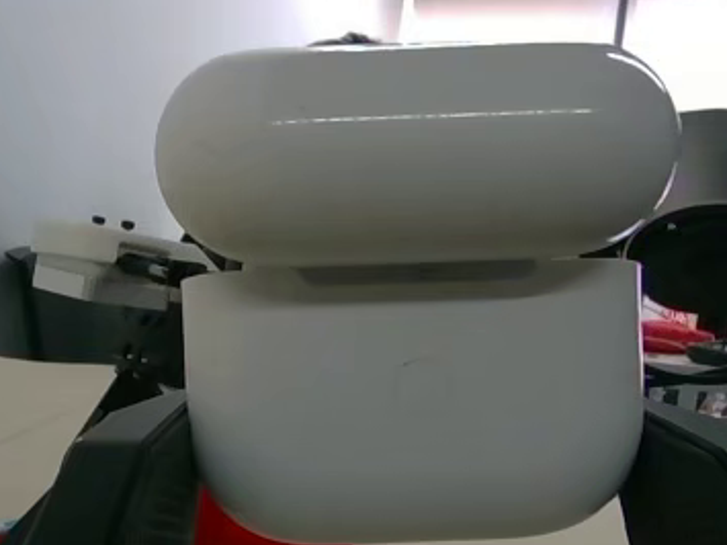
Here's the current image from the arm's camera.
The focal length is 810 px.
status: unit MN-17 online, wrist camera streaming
Give me the width of the white case @ (416, 296), please. Measure in m.

0.028

What's your best estimate of how long the white case @ (416, 296) is in m?

0.050

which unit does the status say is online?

MN-17

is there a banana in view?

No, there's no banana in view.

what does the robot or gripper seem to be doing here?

It seems to be holding or grasping a glossy white case with a partly open lid between dark gripper fingers.

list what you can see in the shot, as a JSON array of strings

["glossy white case", "dark gripper fingers", "white and black mechanical part", "light tabletop", "pale wall", "round black object", "red items"]

